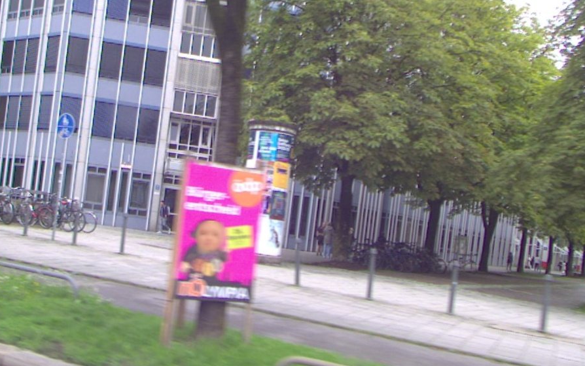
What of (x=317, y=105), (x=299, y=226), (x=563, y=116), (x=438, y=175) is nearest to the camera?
(x=317, y=105)

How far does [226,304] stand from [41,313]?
2.26 m

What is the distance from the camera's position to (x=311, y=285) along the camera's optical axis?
13.3m

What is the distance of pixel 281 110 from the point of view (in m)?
22.3

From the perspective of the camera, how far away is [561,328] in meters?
12.2

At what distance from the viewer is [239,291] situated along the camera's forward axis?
6.06 meters

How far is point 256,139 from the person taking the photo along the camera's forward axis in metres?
19.4

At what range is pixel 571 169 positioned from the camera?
19.8 meters

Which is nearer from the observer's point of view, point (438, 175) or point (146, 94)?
point (438, 175)

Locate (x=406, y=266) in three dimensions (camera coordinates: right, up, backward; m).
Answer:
(4.56, -3.31, -26.79)

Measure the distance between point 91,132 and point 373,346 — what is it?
28901 mm

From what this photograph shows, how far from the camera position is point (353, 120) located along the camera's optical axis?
66.0ft

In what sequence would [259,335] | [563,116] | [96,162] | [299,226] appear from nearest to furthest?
[259,335] → [563,116] → [96,162] → [299,226]

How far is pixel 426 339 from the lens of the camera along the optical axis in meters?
8.67

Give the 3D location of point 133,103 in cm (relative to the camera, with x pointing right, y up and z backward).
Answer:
(-867, 417, -3458)

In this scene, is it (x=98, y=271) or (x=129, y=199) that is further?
(x=129, y=199)

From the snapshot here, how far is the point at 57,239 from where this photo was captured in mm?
17135

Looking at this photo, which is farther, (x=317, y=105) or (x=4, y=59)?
(x=4, y=59)

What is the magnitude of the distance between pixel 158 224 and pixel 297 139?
58.1 feet

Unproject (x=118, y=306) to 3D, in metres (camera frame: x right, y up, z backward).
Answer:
(-2.26, -1.54, -8.14)

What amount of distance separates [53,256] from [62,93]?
2331 cm

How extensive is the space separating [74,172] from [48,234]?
16063mm

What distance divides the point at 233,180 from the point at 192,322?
195 centimetres
